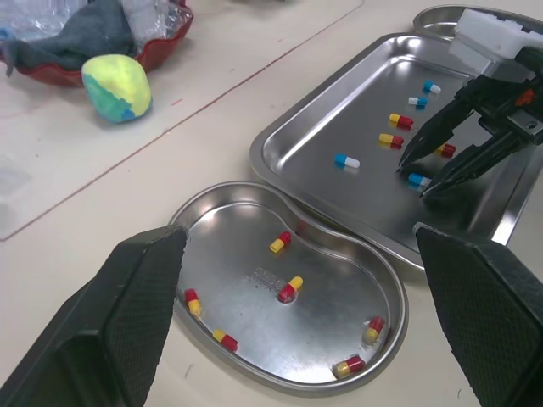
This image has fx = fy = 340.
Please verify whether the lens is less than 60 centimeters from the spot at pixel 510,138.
Yes
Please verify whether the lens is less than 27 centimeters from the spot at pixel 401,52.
No
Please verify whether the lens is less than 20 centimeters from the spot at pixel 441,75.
No
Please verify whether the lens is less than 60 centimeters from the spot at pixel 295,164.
Yes
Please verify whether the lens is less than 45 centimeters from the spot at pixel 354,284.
Yes
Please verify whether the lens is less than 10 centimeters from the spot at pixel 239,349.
No
